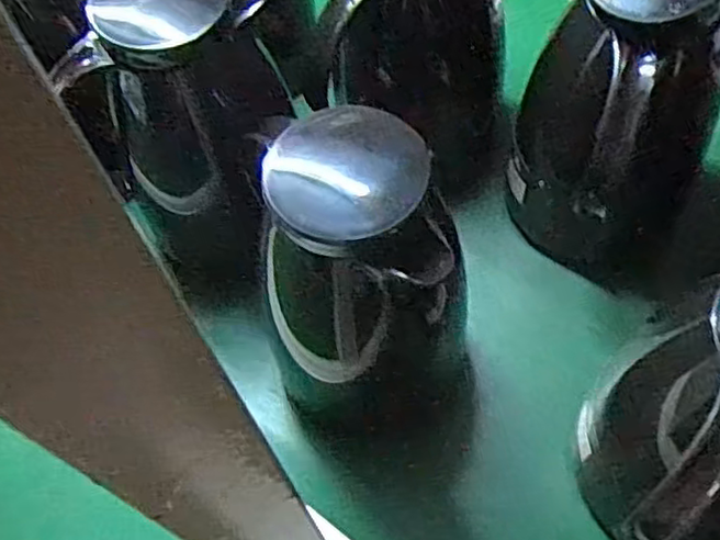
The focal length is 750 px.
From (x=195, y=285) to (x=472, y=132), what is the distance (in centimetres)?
23.0

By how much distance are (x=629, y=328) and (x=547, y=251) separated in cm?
7.9

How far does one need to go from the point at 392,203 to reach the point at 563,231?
0.781ft

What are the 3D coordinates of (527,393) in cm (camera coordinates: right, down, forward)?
(11.4, 8.4, 51.2)

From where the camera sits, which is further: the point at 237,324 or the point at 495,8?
the point at 237,324

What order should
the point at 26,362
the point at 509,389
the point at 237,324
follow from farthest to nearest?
1. the point at 237,324
2. the point at 509,389
3. the point at 26,362

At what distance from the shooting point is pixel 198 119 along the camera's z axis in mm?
458

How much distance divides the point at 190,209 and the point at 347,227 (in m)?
0.20

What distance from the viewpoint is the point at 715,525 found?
45.4 cm

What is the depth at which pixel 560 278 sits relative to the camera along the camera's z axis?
547 mm

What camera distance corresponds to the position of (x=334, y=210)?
34.2 centimetres

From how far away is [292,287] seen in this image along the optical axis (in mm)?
405

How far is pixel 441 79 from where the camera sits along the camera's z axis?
1.715ft

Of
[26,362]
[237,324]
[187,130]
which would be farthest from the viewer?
[237,324]

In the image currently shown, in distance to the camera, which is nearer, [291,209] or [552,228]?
[291,209]

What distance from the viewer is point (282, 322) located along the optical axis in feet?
1.38

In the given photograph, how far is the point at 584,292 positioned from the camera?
54.4 cm

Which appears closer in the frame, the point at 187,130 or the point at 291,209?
the point at 291,209

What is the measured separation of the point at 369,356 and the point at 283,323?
5.5cm

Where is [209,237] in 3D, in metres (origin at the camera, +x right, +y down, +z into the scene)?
(-0.108, -0.023, 0.538)

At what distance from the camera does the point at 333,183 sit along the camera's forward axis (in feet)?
1.15

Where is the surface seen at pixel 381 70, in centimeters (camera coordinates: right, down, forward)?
(1.5, -13.6, 51.2)

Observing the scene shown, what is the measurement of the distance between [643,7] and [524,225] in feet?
0.66
